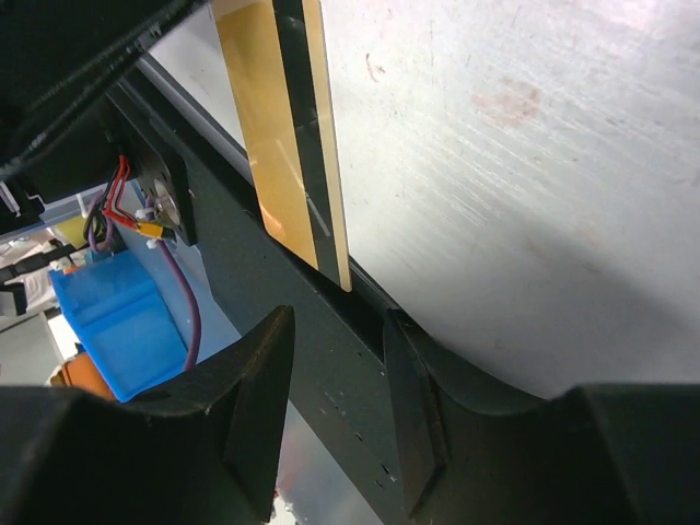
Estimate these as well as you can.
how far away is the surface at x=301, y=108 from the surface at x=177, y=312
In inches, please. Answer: about 20.5 inches
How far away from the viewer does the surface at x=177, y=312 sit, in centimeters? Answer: about 57.6 centimeters
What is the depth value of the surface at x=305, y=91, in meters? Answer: about 0.111 meters
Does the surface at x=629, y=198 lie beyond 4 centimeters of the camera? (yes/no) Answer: yes
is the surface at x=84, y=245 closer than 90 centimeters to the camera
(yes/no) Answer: yes
